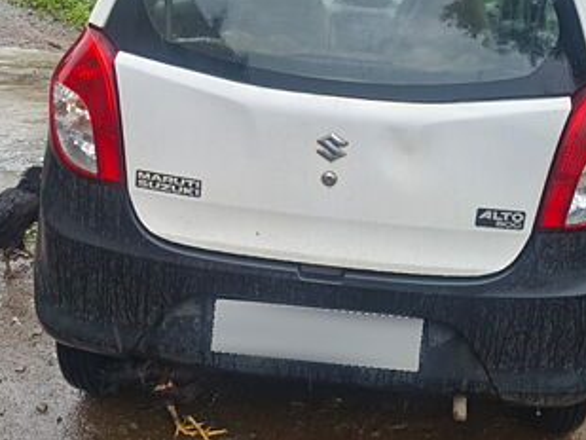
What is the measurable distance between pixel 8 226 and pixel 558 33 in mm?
2512

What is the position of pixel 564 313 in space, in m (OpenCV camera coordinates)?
(0.68, 0.24, 2.27)

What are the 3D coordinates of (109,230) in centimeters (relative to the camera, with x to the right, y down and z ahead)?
(-46, 2, 236)

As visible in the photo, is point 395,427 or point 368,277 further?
point 395,427

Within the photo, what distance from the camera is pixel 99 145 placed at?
2.32 m

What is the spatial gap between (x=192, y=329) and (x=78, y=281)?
1.06 ft

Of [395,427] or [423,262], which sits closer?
[423,262]

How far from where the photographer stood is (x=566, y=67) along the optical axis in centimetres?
225

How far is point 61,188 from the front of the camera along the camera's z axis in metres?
2.41

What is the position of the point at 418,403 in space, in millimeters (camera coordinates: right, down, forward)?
(401, 579, 2931)

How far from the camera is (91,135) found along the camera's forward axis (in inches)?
91.7

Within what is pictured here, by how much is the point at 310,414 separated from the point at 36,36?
624 centimetres

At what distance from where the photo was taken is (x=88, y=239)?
2.38 m

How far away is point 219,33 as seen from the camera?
2.35m

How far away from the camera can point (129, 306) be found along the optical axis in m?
2.39

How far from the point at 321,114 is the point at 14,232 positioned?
2.14 metres

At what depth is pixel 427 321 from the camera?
7.45 ft

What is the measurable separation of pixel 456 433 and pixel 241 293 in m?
0.92

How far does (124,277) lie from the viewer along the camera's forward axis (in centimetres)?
237

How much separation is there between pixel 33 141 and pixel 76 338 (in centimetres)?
281
